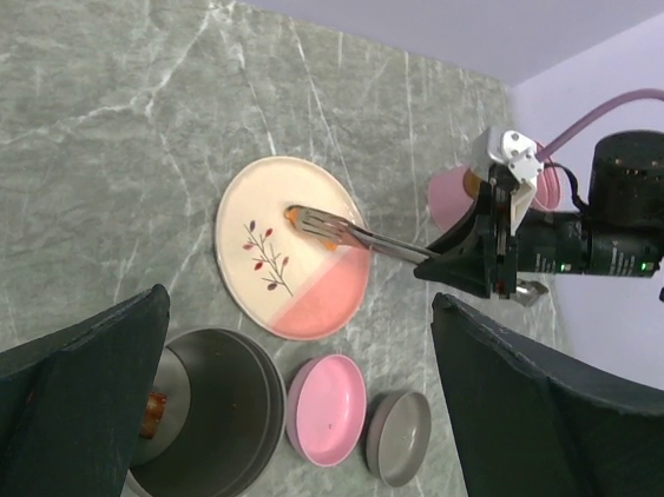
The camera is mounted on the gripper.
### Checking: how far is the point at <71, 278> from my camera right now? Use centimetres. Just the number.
37.0

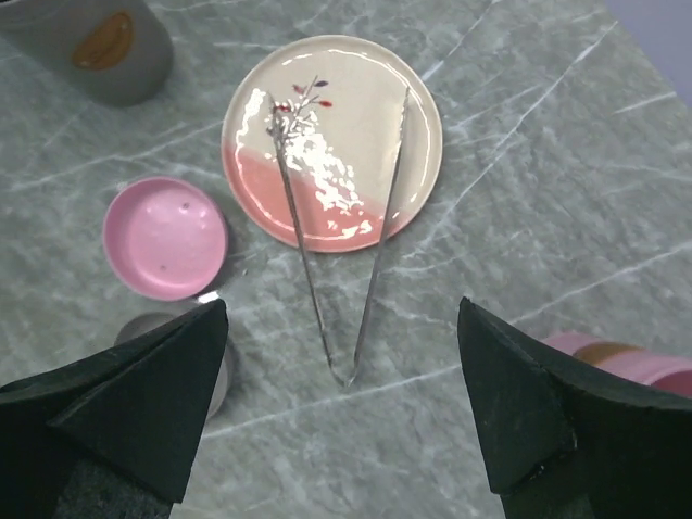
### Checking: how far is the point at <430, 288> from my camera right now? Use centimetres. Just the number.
41.1

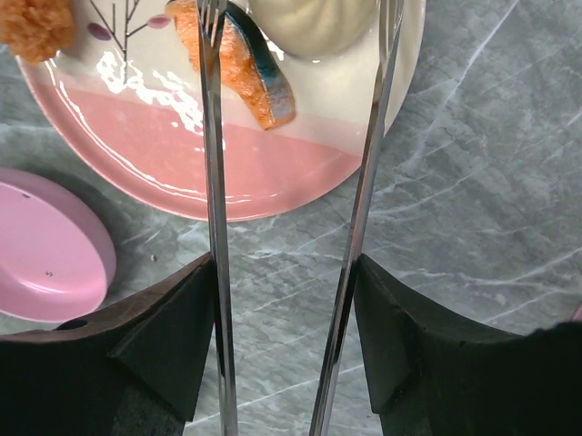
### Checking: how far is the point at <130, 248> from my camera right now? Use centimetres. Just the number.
24.1

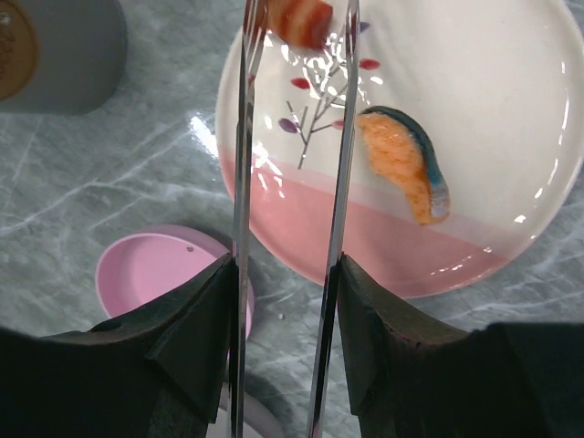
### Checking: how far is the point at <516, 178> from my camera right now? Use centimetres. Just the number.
20.5

